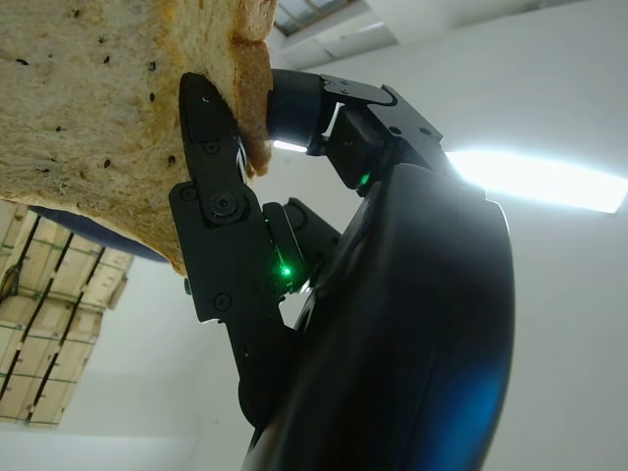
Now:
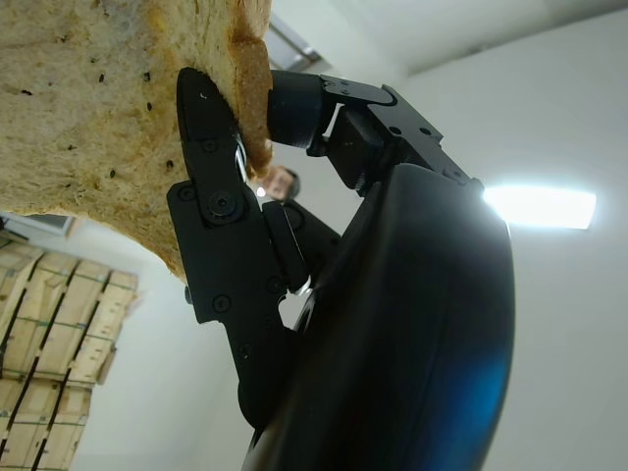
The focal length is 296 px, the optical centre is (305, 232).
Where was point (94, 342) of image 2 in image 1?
[107, 270]
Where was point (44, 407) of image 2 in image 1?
[57, 325]
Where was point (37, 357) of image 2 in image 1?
[52, 279]
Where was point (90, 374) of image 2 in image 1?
[102, 299]
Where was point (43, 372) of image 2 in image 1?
[57, 293]
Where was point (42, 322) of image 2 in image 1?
[57, 246]
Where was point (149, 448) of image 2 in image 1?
[153, 372]
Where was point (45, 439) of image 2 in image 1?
[57, 353]
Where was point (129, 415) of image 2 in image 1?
[136, 340]
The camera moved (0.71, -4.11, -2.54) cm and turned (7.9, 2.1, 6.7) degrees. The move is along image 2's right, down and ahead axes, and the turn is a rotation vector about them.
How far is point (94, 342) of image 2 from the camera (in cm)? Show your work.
Same point in image 1: (107, 270)
Lens distortion: small
Corrected for the turn = (107, 270) rotated by (-7.9, -2.1, -6.7) degrees = (92, 339)
Parallax in y = 339 - 342 = -3 px, too small to triangulate
Depth ~ 297.1 cm
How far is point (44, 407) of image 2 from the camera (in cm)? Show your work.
Same point in image 1: (57, 325)
Lens distortion: too large to triangulate
Depth ~ 258.6 cm
